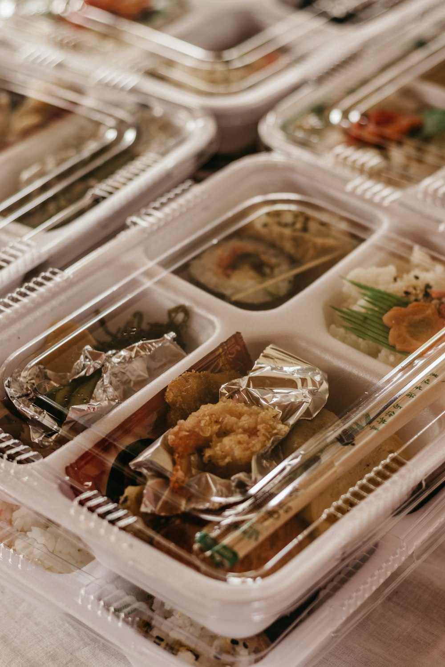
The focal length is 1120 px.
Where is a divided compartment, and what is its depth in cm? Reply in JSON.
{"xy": [271, 250], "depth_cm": 58.0}
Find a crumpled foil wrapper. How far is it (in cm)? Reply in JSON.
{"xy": [252, 390], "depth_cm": 49.1}
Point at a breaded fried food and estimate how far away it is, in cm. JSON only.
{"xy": [223, 437], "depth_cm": 47.0}
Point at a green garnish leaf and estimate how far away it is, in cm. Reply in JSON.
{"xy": [371, 315], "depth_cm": 53.7}
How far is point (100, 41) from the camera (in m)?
0.76
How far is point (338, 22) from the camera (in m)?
0.78
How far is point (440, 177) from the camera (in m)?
0.61
